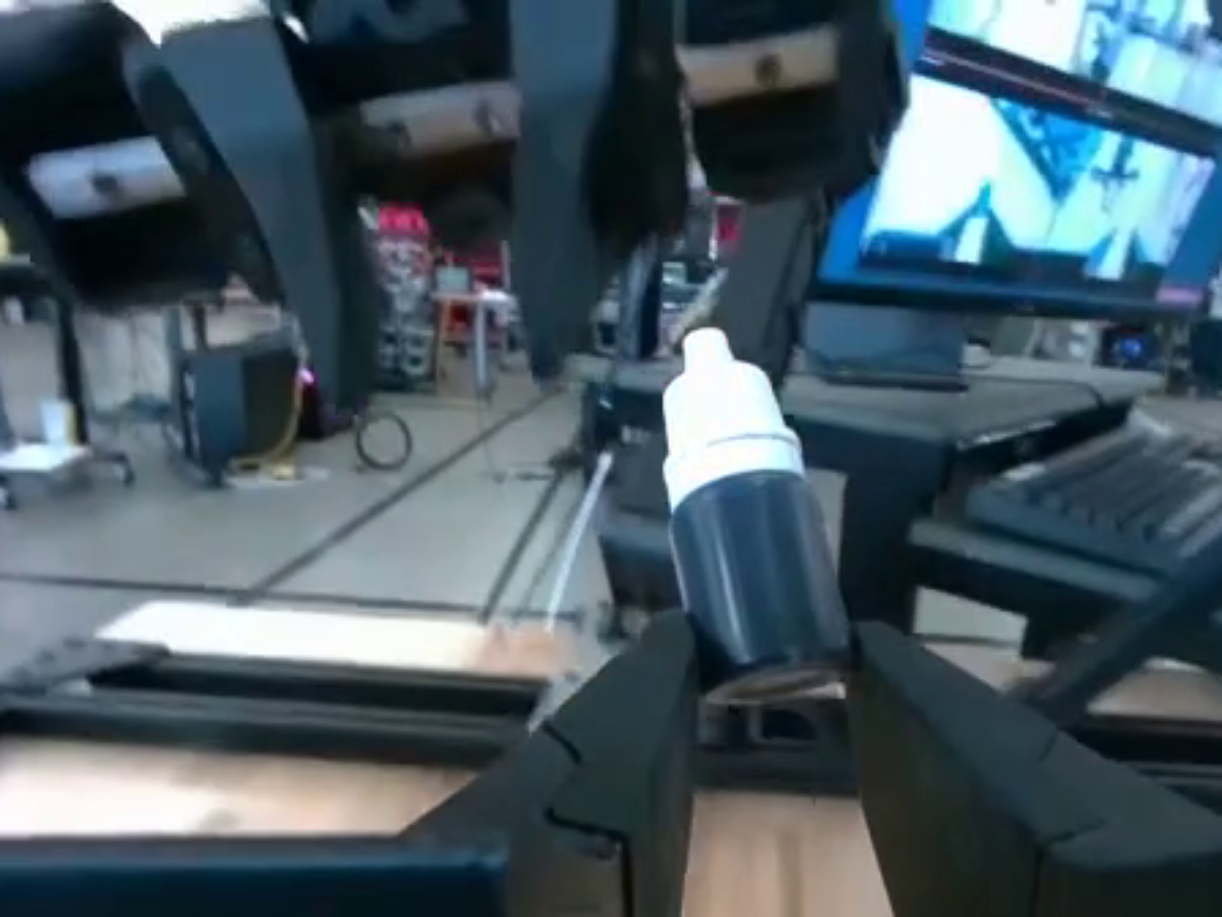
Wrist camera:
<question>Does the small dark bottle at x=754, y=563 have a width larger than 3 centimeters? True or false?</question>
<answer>False</answer>
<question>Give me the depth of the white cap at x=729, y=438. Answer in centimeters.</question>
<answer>About 10.6 centimeters</answer>
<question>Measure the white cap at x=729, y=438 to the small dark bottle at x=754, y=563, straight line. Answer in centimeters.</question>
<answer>About 1.6 centimeters</answer>
